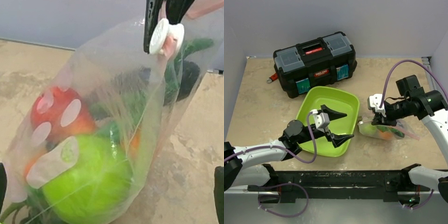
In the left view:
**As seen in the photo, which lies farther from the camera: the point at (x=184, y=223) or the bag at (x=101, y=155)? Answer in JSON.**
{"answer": "point at (x=184, y=223)"}

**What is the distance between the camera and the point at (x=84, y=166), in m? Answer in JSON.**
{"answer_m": 0.266}

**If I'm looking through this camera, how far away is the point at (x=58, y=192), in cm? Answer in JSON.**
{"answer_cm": 27.1}

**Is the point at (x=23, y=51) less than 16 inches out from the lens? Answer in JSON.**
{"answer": false}

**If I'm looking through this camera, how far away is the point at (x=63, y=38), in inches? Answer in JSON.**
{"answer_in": 31.0}

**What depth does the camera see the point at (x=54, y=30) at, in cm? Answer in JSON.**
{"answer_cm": 78.1}

